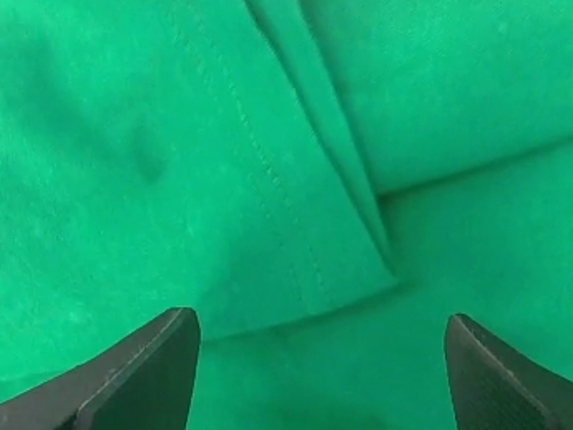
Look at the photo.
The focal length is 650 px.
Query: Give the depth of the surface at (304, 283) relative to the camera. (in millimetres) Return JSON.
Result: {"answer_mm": 158}
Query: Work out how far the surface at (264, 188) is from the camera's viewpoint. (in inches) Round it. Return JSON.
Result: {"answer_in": 6}
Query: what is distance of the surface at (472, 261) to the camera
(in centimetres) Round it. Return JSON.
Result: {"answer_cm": 15}
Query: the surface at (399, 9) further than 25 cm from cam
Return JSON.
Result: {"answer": false}
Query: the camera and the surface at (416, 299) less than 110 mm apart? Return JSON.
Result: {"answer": false}
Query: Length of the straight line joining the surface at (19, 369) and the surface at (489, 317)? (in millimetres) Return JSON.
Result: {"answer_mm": 130}
